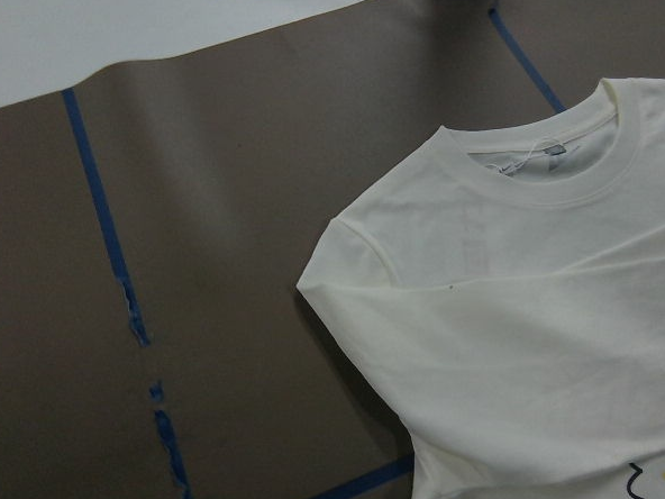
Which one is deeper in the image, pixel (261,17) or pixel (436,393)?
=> Pixel (261,17).
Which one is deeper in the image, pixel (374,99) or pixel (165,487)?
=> Pixel (374,99).
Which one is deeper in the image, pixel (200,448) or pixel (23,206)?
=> Pixel (23,206).
